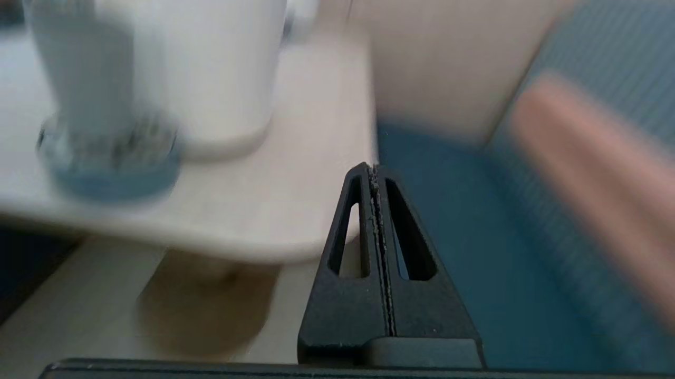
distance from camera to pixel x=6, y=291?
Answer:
32.4 inches.
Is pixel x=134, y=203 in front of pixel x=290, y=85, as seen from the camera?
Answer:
Yep.
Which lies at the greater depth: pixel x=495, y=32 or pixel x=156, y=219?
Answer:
Pixel x=495, y=32.
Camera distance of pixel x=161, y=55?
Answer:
14.0 inches.
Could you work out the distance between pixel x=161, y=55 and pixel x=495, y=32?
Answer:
49.7 inches.
